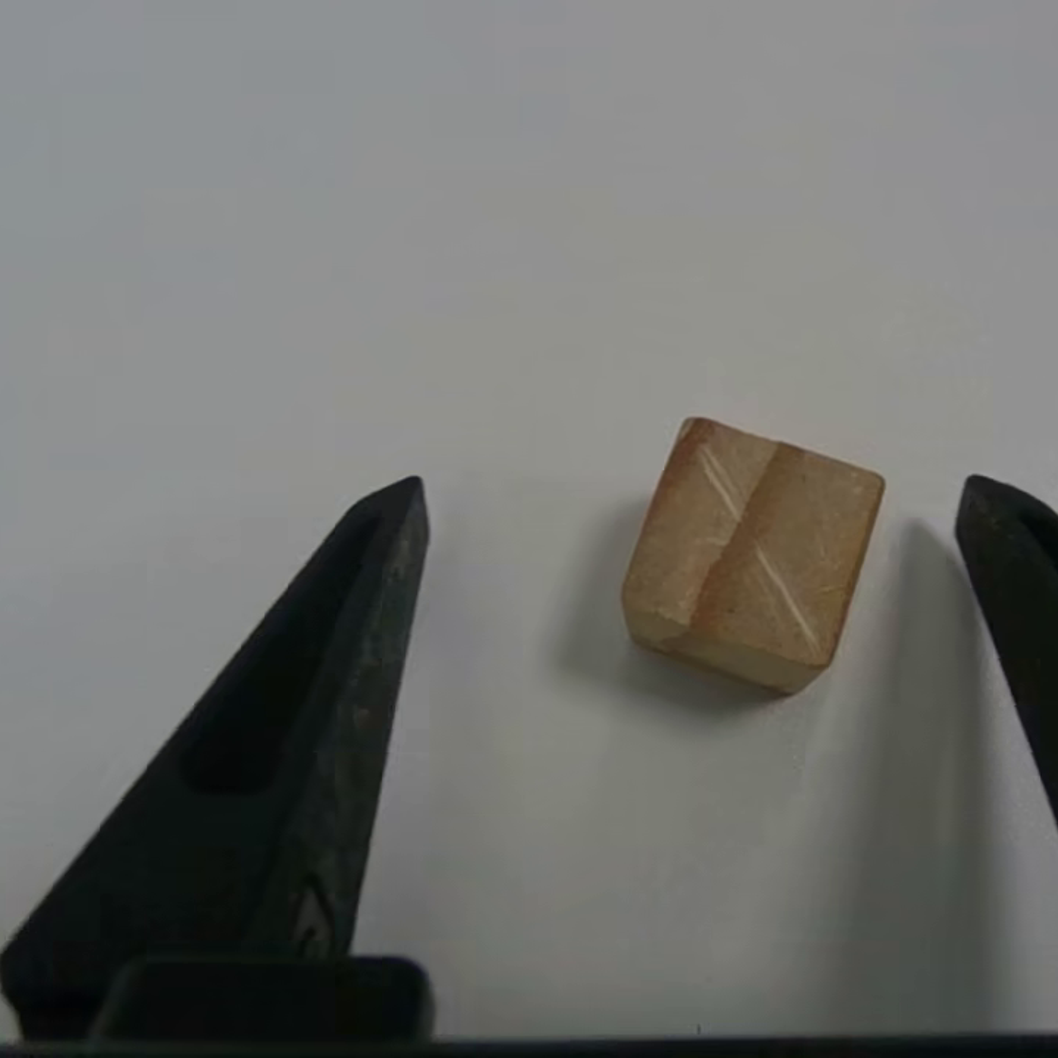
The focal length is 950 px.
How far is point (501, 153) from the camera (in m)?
0.16
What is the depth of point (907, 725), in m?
0.13
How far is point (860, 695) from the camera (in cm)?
13.2
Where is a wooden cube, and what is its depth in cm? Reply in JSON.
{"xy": [764, 509], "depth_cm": 11.4}
